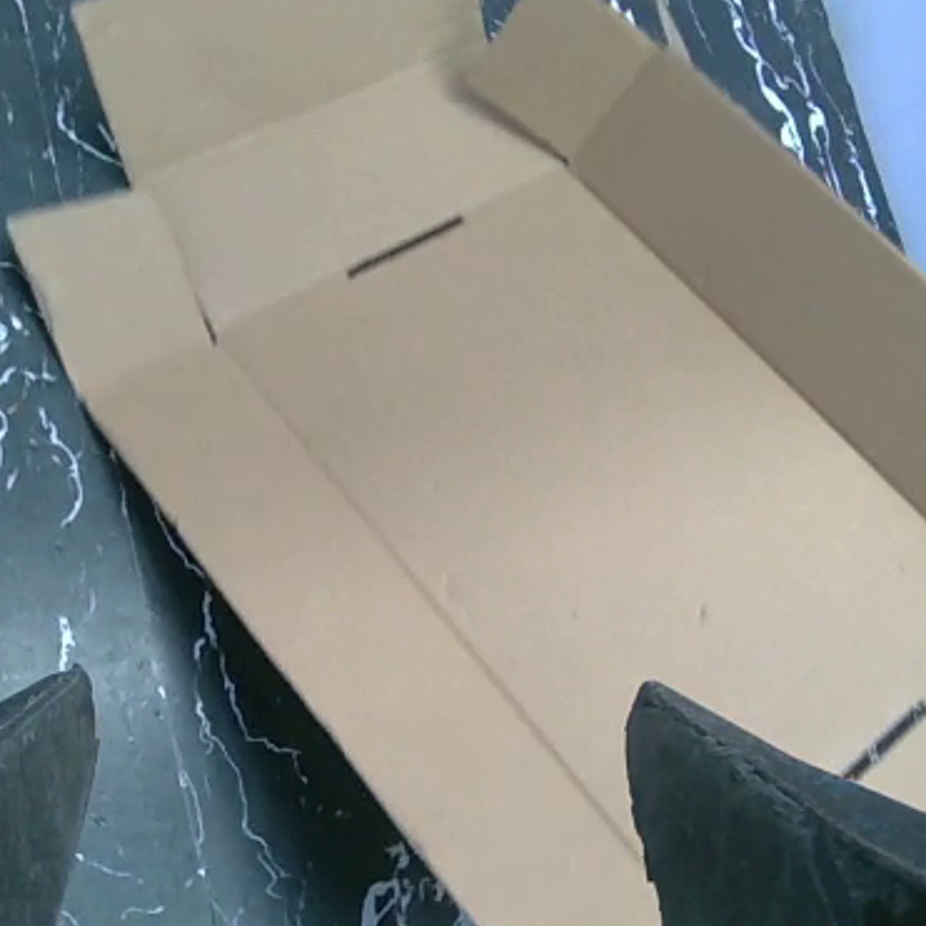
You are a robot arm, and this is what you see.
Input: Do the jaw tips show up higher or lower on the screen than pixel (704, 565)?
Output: lower
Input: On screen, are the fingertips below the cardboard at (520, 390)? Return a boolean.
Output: true
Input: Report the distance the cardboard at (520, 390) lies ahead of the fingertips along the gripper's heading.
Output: ~21.1 centimeters
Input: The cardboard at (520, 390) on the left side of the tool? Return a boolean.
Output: false
